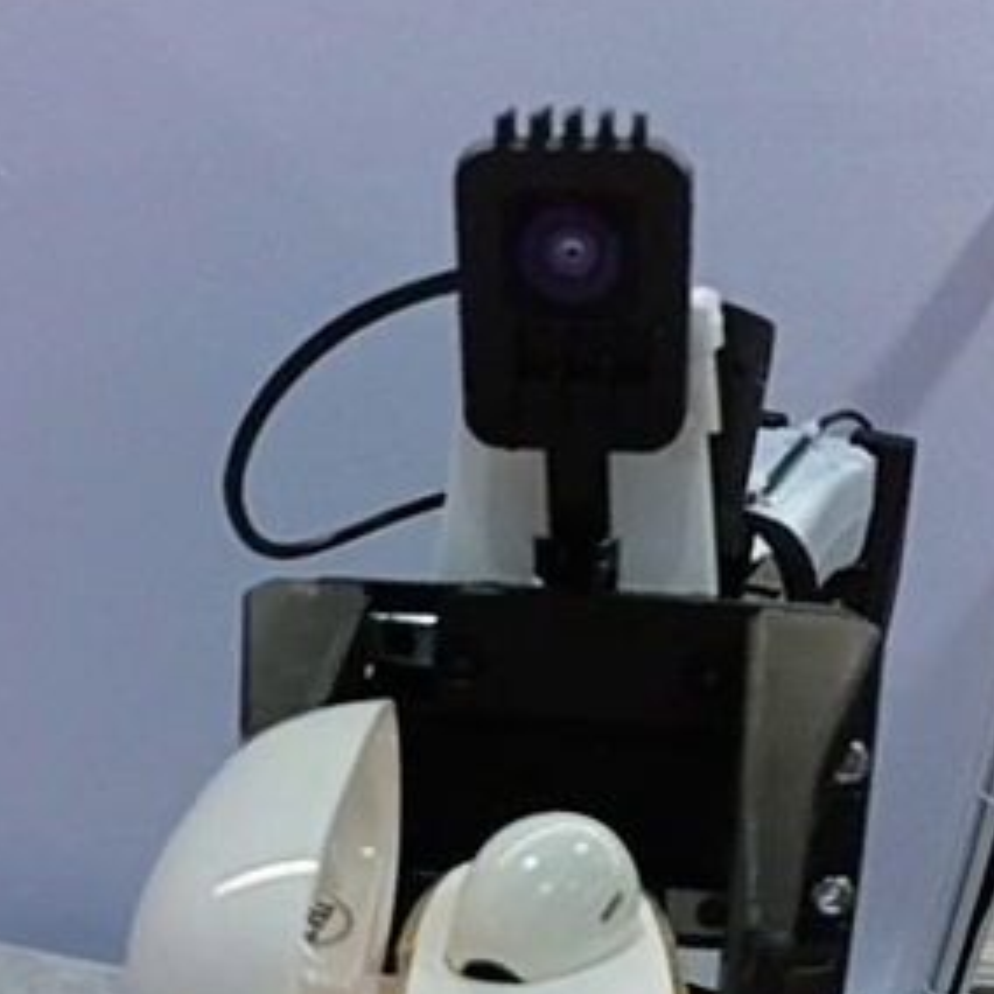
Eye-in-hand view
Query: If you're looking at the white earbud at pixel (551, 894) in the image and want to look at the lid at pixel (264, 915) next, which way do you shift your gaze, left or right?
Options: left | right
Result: left
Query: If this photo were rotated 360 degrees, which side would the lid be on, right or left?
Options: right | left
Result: left
